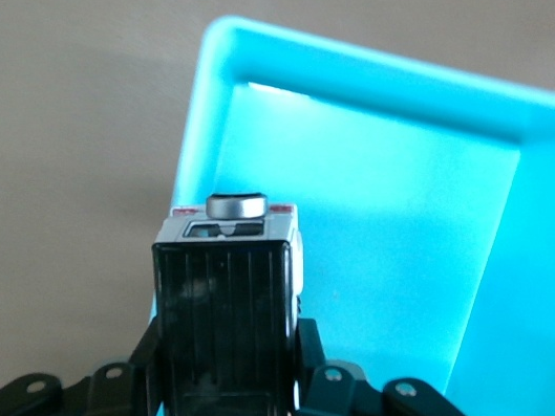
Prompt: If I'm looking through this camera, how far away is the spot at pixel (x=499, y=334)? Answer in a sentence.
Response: The distance between the lens and the spot at pixel (x=499, y=334) is 29.8 cm.

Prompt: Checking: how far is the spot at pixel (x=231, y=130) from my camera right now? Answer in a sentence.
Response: The spot at pixel (x=231, y=130) has a depth from the camera of 29.5 cm.

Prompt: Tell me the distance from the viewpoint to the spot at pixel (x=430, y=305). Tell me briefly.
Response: The spot at pixel (x=430, y=305) sits 32.9 cm from the camera.

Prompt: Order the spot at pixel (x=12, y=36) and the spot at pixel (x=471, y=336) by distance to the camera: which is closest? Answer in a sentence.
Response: Checking the spot at pixel (x=12, y=36) against the spot at pixel (x=471, y=336), the one with less depth is the spot at pixel (x=12, y=36).

